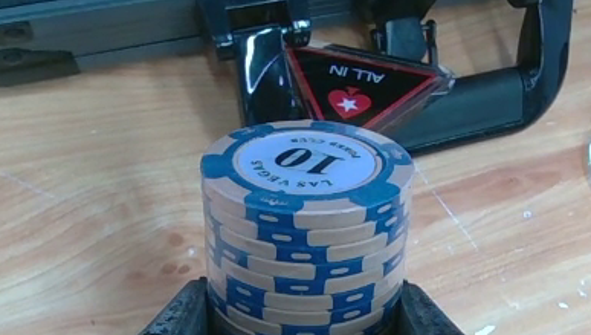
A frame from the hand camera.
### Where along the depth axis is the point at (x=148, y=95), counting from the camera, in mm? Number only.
254

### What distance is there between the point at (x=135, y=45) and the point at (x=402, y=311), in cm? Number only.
15.1

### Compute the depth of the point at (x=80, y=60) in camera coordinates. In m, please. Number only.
0.233

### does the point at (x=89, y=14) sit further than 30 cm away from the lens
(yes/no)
no

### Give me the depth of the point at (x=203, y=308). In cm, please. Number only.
13.2

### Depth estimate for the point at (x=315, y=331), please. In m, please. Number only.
0.109

